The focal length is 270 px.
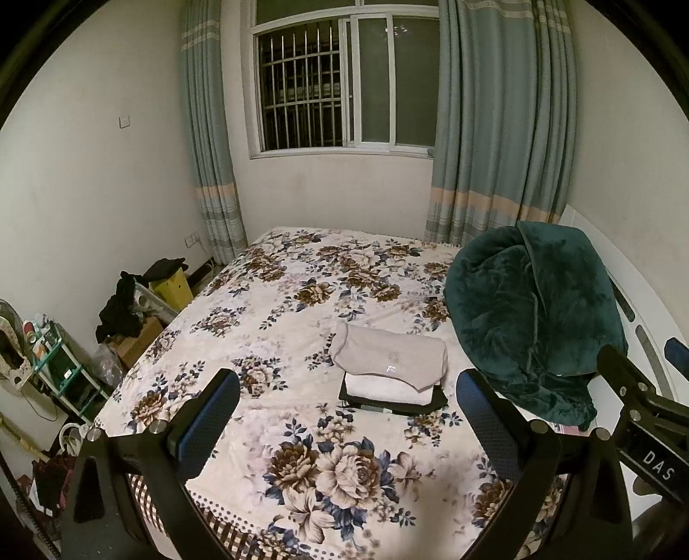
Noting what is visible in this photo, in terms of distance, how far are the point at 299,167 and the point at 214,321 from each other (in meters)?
1.195

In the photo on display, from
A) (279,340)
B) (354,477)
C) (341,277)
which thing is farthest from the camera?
(341,277)

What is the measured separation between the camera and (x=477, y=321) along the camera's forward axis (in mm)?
837

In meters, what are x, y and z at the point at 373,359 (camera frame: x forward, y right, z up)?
(0.680, 0.067, -0.176)

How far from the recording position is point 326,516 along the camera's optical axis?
18.52 inches

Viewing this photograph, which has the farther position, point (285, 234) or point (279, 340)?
point (285, 234)

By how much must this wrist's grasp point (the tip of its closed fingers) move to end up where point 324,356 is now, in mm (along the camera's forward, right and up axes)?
(753, -80, -187)

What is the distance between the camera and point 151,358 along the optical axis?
2.825 feet

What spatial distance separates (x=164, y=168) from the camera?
1.492 metres

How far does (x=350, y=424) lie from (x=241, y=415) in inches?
12.88

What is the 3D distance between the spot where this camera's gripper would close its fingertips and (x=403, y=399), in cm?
60.7

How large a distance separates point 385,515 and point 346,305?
79.6 centimetres

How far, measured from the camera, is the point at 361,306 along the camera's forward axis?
107.6cm

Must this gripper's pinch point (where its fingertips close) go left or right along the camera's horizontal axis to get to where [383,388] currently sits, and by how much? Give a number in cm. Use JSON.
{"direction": "right", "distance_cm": 9.4}

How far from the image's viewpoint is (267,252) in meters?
1.465

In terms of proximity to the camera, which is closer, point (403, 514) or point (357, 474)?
point (403, 514)

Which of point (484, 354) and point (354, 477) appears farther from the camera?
point (484, 354)

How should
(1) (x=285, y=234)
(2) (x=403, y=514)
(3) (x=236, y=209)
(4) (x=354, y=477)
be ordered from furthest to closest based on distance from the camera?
1. (3) (x=236, y=209)
2. (1) (x=285, y=234)
3. (4) (x=354, y=477)
4. (2) (x=403, y=514)

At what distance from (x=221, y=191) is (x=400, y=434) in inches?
77.58

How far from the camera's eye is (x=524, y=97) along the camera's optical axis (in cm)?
90.1

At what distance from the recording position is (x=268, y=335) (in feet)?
3.142

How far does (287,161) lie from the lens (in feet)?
5.451

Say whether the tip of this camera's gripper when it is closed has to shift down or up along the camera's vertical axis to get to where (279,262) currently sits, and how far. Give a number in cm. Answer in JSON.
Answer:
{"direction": "up", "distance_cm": 18.9}

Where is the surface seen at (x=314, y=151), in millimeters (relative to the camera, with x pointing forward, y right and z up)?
(1594, -225, 940)

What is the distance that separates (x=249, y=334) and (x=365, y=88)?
5.194 ft

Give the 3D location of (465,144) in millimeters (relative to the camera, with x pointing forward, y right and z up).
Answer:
(1205, 655, 818)

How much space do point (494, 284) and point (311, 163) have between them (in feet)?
4.496
